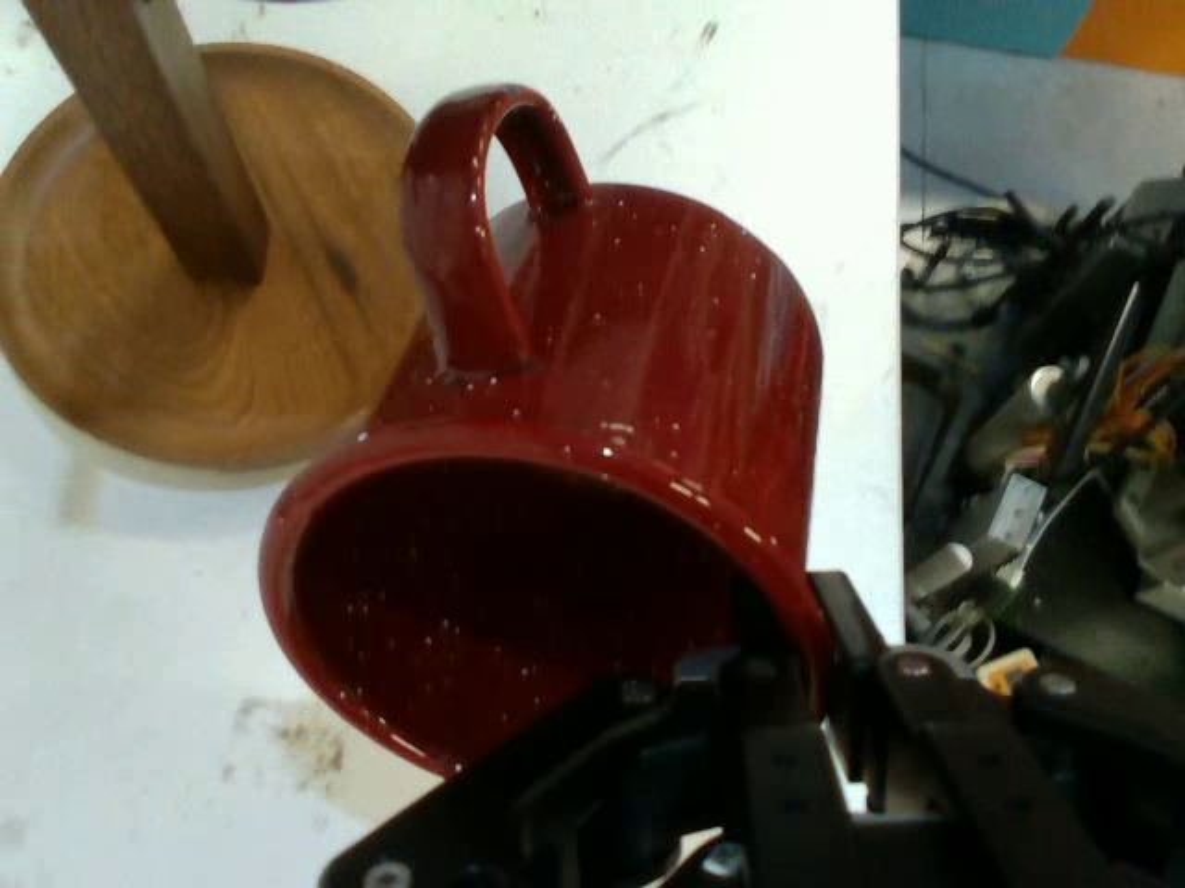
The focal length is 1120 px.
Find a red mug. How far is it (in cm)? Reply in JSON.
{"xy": [586, 448], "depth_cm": 14.3}
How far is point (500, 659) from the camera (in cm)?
21.8
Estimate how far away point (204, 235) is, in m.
0.336
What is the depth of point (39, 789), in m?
0.324
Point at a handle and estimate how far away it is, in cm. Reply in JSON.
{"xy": [134, 65], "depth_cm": 25.9}
